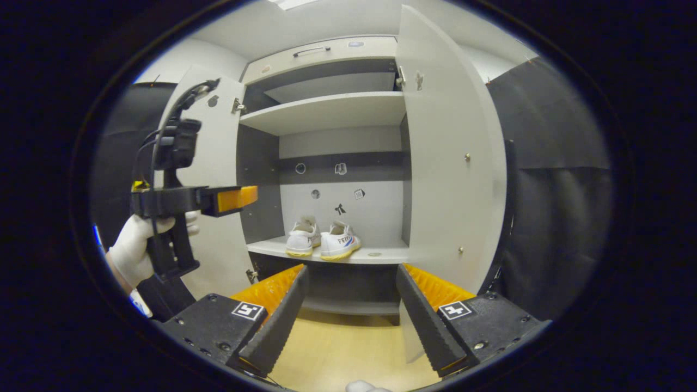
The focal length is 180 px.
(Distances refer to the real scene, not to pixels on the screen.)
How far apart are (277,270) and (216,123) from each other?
0.614m

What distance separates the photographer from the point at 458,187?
0.513ft

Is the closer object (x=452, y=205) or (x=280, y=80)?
(x=452, y=205)

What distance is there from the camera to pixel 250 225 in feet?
1.621

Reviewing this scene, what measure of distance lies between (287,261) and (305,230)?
0.971ft

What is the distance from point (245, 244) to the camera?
44.5cm

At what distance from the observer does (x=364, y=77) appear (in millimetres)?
454

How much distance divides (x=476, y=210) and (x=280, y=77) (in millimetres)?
636

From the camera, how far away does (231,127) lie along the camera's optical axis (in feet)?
1.215

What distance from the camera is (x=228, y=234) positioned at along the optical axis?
38.1 centimetres

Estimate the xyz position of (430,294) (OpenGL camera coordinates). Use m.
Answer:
(0.053, -0.072, -0.092)

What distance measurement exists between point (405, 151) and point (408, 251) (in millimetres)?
357

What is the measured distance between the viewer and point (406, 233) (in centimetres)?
55.0

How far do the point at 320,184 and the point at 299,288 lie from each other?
1.930 ft

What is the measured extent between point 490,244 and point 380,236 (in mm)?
584

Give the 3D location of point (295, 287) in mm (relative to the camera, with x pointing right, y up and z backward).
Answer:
(-41, -74, -111)

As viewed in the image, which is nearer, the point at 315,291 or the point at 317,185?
the point at 315,291

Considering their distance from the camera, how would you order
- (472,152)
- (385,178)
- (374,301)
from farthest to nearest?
(385,178)
(374,301)
(472,152)

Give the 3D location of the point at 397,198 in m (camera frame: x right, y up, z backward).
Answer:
(0.174, 0.007, -0.643)

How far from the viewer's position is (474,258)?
117mm

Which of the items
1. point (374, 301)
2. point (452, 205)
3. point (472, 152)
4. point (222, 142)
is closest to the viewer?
point (472, 152)

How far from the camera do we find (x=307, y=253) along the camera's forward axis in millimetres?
407

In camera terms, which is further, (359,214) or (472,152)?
(359,214)
